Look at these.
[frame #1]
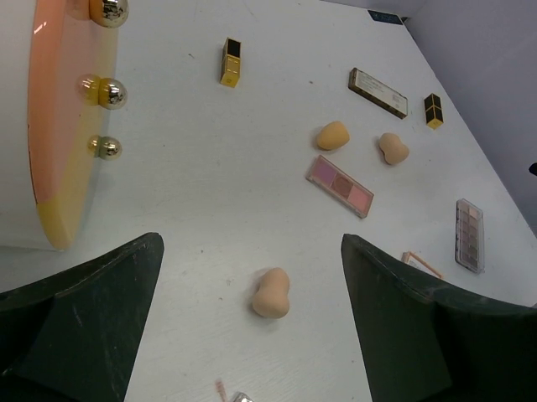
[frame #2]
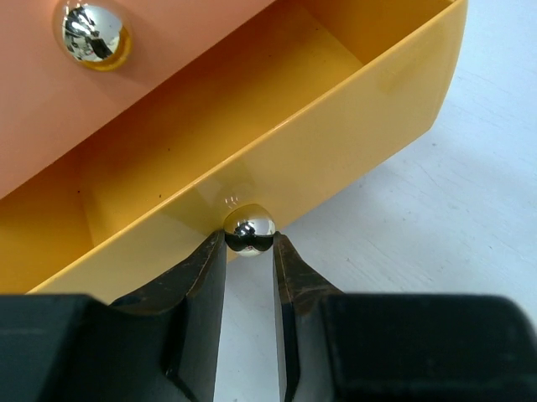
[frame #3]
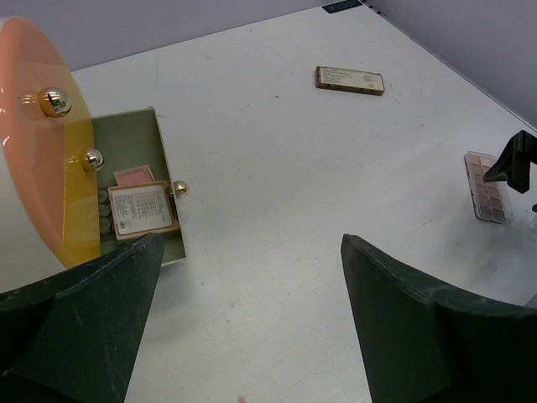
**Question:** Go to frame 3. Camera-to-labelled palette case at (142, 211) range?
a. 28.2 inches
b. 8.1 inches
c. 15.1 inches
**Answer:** c.

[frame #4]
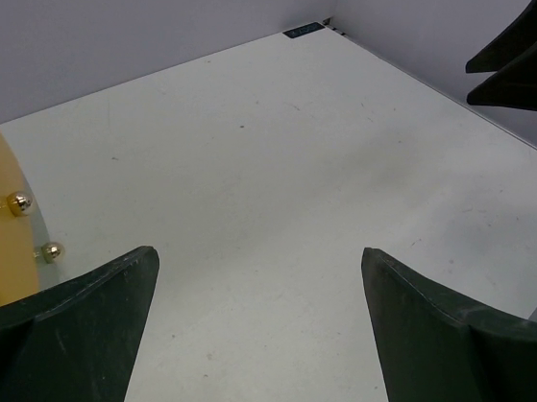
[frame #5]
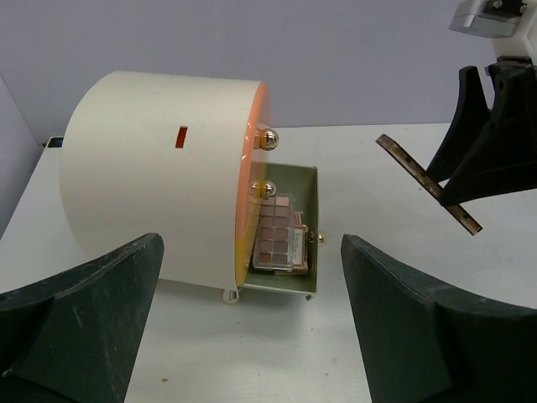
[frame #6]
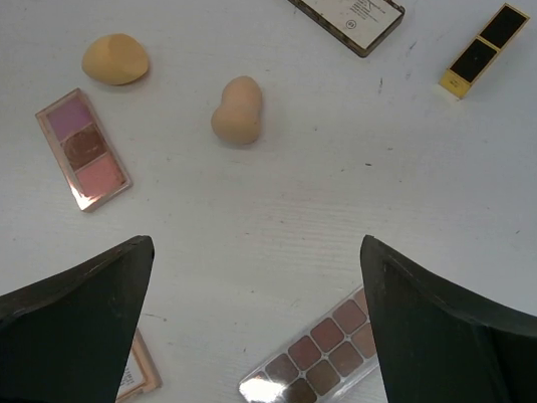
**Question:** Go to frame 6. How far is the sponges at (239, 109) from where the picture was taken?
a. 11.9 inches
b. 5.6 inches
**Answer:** a.

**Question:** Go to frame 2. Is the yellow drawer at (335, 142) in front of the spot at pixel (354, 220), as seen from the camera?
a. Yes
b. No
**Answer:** a.

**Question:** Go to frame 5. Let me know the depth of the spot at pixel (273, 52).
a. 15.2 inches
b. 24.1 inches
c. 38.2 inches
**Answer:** b.

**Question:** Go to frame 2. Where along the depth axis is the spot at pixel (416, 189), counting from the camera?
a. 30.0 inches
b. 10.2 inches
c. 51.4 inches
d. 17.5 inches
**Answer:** b.

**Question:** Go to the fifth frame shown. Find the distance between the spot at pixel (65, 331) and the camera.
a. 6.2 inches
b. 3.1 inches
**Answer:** b.

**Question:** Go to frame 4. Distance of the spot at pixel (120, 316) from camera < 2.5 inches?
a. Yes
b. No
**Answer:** b.

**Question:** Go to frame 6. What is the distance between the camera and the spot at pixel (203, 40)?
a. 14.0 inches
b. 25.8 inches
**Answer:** a.

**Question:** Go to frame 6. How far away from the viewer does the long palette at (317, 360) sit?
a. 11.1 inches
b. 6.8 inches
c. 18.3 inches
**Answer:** a.

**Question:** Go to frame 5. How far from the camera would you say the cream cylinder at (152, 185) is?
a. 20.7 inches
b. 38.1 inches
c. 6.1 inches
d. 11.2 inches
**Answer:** d.

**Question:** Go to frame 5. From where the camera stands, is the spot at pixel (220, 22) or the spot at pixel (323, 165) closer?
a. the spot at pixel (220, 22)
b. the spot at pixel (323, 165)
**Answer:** a.

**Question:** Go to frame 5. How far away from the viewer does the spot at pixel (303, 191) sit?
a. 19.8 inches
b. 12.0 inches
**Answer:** a.

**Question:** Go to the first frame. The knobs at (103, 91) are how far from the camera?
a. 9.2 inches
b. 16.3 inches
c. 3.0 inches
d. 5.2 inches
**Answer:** a.

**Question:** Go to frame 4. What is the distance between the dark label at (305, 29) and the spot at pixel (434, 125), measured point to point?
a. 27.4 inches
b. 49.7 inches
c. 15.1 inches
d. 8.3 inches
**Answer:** c.

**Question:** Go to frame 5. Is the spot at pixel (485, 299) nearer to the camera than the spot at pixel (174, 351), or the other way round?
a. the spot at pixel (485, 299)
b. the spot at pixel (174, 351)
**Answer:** a.

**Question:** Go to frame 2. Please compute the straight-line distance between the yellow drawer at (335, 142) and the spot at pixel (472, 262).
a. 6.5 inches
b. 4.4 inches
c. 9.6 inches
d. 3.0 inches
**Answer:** a.

